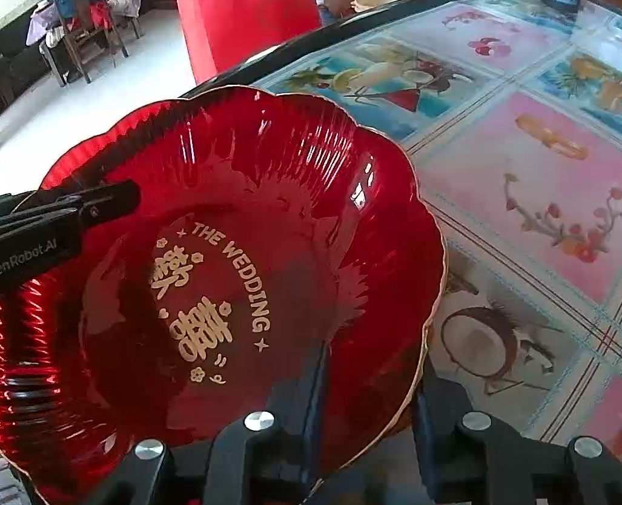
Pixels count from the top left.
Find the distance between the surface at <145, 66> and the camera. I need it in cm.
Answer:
221.9 centimetres
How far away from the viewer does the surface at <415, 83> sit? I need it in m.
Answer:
0.264 metres
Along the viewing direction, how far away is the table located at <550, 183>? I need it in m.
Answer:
0.187 metres
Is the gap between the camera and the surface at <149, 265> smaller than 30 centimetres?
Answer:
yes
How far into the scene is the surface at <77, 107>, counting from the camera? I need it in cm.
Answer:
212.5 centimetres
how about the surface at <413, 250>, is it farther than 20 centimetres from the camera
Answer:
no
